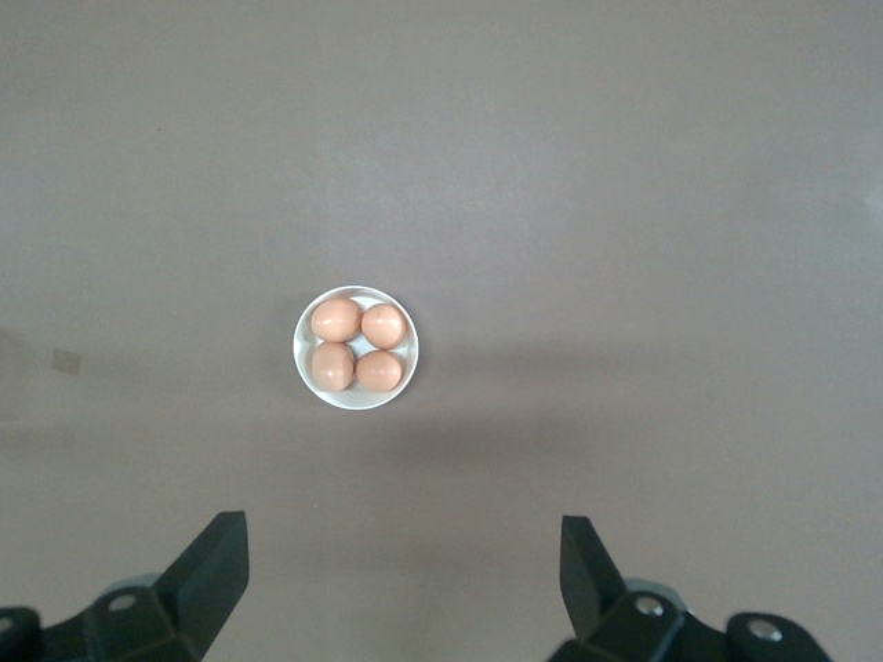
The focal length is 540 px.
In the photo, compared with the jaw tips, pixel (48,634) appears lower.
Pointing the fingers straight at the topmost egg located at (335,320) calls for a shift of 88 millimetres to the left and 32 millimetres up.
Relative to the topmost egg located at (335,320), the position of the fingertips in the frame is lower.
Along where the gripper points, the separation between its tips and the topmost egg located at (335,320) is 345 millimetres.
